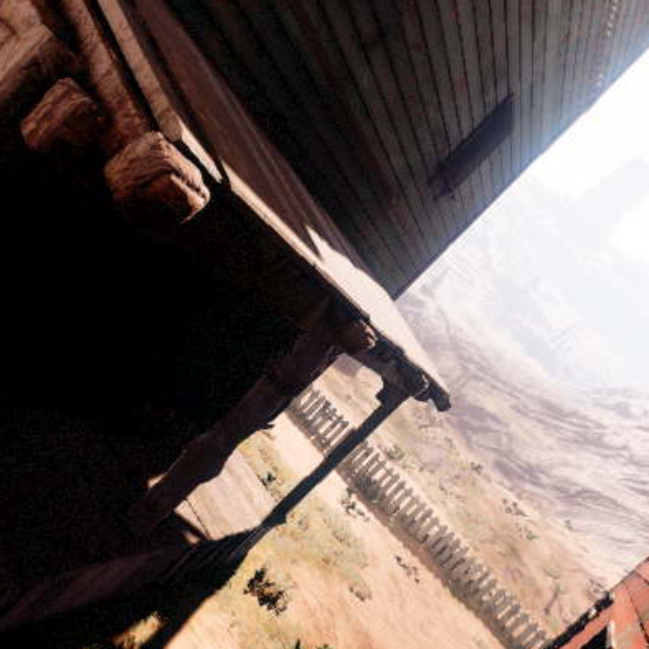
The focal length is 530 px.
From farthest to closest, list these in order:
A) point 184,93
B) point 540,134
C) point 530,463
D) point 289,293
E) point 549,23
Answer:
point 530,463 > point 540,134 > point 549,23 > point 289,293 > point 184,93

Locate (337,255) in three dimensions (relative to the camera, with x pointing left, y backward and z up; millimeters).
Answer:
(-92, -3828, 506)

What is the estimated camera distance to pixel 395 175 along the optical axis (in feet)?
22.0

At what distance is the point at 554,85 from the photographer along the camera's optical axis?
7.83 m

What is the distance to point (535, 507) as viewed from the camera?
27.8 metres

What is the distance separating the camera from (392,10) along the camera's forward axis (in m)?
4.73

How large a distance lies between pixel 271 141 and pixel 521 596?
18.9 meters

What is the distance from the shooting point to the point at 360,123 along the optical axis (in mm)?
5532

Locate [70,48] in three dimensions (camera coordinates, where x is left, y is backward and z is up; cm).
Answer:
(80, -162, 87)

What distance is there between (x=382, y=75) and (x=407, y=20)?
1.70 feet

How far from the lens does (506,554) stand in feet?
65.8

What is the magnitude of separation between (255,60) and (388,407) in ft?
15.2

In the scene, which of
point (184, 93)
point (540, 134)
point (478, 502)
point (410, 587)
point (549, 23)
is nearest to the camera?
point (184, 93)

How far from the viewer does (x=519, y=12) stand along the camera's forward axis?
6004mm

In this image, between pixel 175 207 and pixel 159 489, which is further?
pixel 159 489

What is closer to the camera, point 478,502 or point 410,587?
point 410,587

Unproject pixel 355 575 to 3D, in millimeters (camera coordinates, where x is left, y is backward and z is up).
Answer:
(-561, -9730, -4564)

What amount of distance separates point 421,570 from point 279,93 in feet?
39.9

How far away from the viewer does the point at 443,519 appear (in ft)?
63.0

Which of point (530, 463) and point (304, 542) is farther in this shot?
point (530, 463)

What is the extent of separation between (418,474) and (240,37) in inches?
807

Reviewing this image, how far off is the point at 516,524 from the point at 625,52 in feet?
62.6

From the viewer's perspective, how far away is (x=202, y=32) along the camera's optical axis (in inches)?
145
